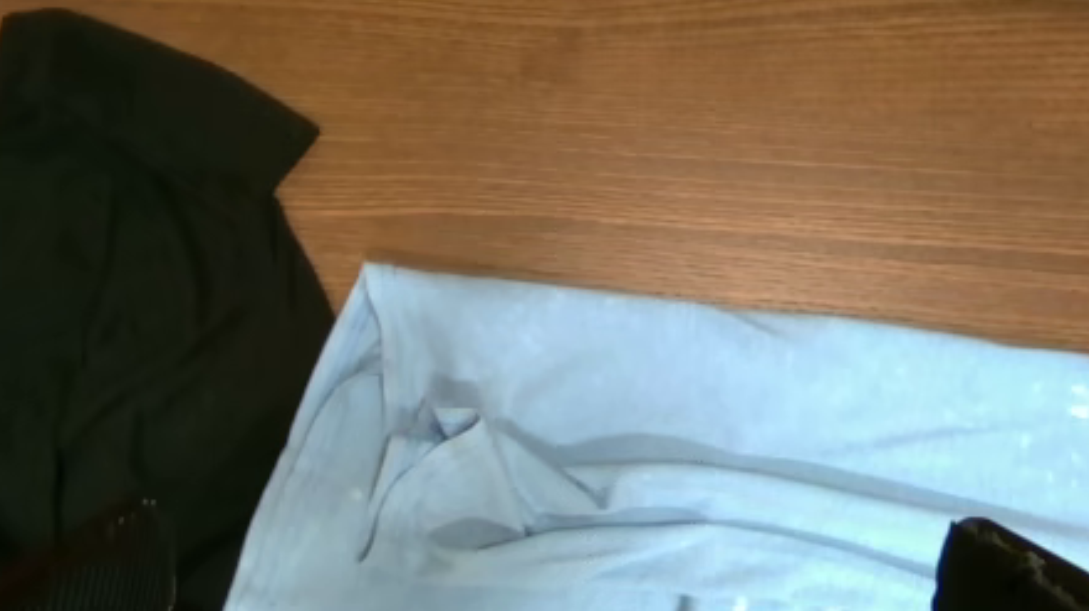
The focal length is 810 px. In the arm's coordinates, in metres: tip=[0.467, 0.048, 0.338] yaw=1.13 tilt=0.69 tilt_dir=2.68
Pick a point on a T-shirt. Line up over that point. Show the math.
T-shirt: at (619, 493)
Where the gripper would land: (540, 476)
Offset right in the picture ≈ 0.043 m
Offset up in the picture ≈ -0.009 m
Picture right, in the arm's axes = (cos(yaw), sin(yaw)) = (cos(1.13), sin(1.13)) = (0.427, 0.904)
Picture up, in the arm's axes = (-sin(yaw), cos(yaw)) = (-0.904, 0.427)
Move = offset right × picture right + offset up × picture up = 0.043 × (0.427, 0.904) + (-0.009) × (-0.904, 0.427) = (0.026, 0.035) m
Target = tip + move = (0.467, 0.048) + (0.026, 0.035) = (0.493, 0.083) m
Distance to move = √(0.026² + 0.035²) = 0.044 m
Lined up before the move (within 0.02 m)? 0.044 ≥ 0.02, so no
